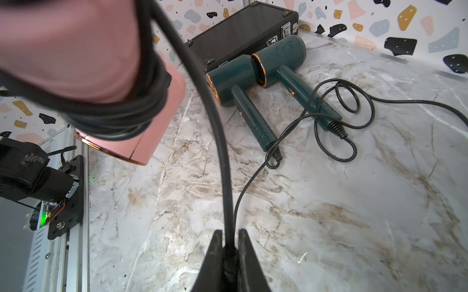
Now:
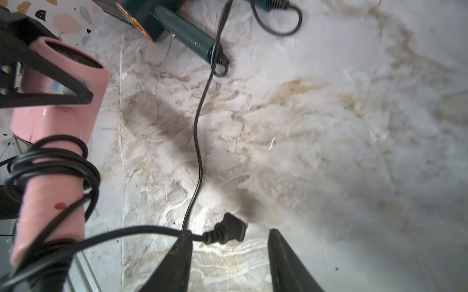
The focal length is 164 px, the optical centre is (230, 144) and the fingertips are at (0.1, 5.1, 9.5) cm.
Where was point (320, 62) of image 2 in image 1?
[365, 200]
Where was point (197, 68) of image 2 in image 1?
[251, 147]
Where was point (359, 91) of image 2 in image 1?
[398, 251]
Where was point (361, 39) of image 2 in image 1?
[408, 199]
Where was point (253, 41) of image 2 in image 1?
[307, 149]
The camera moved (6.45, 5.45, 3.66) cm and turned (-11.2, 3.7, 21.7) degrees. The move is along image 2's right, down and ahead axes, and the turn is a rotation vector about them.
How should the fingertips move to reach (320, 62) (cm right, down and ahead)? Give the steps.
In image 1: (365, 200)
Lens distortion: small, but non-square pixels can throw off triangulation
Depth by eye ≈ 20.9 cm
Right of the camera ≈ 11.5 cm
Down from the camera ≈ -9.9 cm
From the fingertips = (right, down, depth) − fingertips = (11.5, -9.9, 20.9) − (0.1, 5.1, 9.5) = (11.4, -15.0, 11.4) cm
Would the fingertips close on that exact spot? no
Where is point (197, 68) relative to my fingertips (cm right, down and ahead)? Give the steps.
In image 1: (251, 147)
Lens distortion: small, but non-square pixels can throw off triangulation
Depth by eye ≈ 28.5 cm
Right of the camera ≈ -5.7 cm
Down from the camera ≈ -12.5 cm
From the fingertips = (right, down, depth) − fingertips = (-5.7, -12.5, 28.5) − (0.1, 5.1, 9.5) = (-5.8, -17.6, 19.0) cm
Would the fingertips close on that exact spot? no
